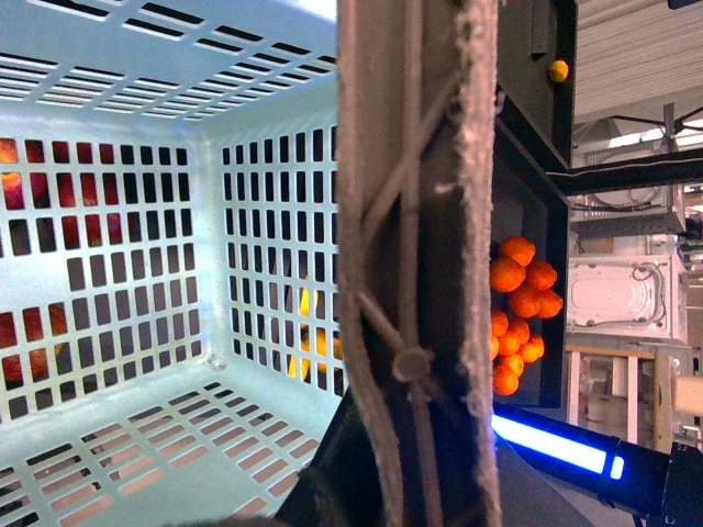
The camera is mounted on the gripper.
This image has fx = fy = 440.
Question: Report the depth value at the basket @ x=121, y=331. Answer in cm. Format: JSON
Answer: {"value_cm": 31.0}

Question: Report the depth value at the point at x=81, y=108. Answer in cm. Format: JSON
Answer: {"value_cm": 26.2}

Question: I'd like the distance from the camera to the point at x=292, y=300. Answer in cm. Format: JSON
Answer: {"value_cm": 31.2}

Question: Is it the point at x=174, y=303 or the point at x=420, y=388 that's farther from the camera? Format: JSON
Answer: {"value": "point at x=174, y=303"}

Question: Depth of the point at x=257, y=195 from the viewer? Answer in cm. Format: JSON
Answer: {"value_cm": 32.4}

Question: Now find how far the basket @ x=121, y=331 is from the point at x=174, y=303. Answer in cm. Format: JSON
Answer: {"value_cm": 4.2}

